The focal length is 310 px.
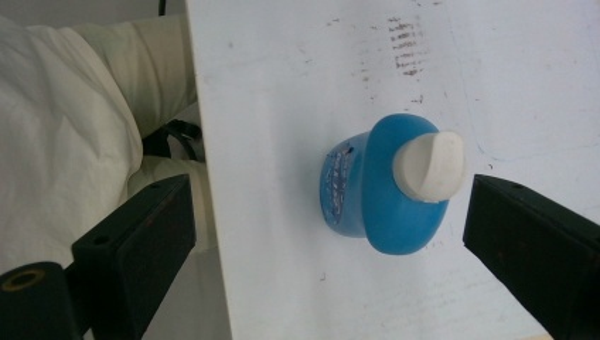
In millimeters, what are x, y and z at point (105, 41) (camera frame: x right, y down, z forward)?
(-269, -178, 423)

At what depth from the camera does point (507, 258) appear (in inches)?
3.26

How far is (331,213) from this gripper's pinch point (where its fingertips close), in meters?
0.172

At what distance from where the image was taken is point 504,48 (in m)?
0.366

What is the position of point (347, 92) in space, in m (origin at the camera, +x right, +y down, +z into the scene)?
(0.054, -0.086, 0.343)

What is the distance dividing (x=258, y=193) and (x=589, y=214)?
37.9 centimetres

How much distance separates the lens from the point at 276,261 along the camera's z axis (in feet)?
1.044

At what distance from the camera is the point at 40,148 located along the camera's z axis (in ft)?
1.064

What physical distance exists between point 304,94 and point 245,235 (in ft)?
0.540

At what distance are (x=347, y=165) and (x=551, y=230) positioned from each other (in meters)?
0.156

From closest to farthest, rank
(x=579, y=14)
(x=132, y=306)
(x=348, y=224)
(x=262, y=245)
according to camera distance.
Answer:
(x=132, y=306) < (x=348, y=224) < (x=262, y=245) < (x=579, y=14)

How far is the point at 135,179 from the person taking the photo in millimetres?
427

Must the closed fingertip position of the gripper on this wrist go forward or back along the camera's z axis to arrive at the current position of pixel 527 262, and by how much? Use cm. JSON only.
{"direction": "back", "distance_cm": 3.6}

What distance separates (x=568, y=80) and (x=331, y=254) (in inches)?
13.96

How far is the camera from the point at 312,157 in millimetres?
332

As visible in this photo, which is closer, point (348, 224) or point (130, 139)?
point (348, 224)

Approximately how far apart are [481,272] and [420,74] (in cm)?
23.1

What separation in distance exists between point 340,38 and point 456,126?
166 mm

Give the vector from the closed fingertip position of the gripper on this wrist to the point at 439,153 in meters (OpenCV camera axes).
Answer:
(0.053, -0.014, 0.024)

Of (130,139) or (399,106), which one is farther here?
(130,139)

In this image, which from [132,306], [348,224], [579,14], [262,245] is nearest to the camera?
[132,306]

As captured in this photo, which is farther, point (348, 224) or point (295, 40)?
point (295, 40)

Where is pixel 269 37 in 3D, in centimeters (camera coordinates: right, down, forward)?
(-3.3, -14.7, 34.2)

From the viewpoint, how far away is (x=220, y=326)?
936 millimetres

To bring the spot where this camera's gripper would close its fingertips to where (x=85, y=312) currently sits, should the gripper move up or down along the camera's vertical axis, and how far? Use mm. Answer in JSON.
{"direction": "down", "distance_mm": 22}

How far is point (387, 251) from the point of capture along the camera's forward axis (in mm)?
183

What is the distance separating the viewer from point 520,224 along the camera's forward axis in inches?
3.06
